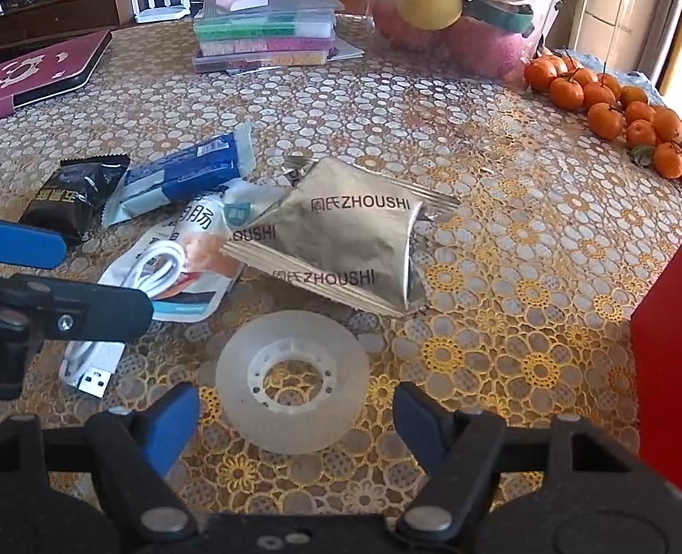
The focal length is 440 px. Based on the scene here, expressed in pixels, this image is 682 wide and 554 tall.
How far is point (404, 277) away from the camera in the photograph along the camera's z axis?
0.19 metres

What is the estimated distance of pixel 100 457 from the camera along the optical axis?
0.07 m

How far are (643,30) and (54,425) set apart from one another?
1.66 m

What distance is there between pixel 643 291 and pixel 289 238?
0.21 metres

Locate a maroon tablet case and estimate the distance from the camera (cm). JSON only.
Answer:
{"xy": [12, 86], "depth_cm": 35.9}

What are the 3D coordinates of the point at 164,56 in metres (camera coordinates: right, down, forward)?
(-0.188, -0.246, 0.426)

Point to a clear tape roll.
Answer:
(289, 381)

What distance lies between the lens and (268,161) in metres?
0.28

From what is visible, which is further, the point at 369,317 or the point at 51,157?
the point at 51,157

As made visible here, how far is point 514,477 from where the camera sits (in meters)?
0.15

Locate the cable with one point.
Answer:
[155, 266]

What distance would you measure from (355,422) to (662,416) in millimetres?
139

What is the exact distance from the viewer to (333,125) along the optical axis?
1.048ft

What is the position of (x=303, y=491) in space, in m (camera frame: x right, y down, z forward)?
(-0.012, 0.079, 0.152)

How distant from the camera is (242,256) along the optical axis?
0.20 metres

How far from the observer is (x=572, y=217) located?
26.6 cm

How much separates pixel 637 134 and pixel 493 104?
0.458ft

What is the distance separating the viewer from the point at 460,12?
0.35 metres

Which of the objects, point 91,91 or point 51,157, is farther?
point 91,91

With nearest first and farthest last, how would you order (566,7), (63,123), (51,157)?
1. (51,157)
2. (63,123)
3. (566,7)
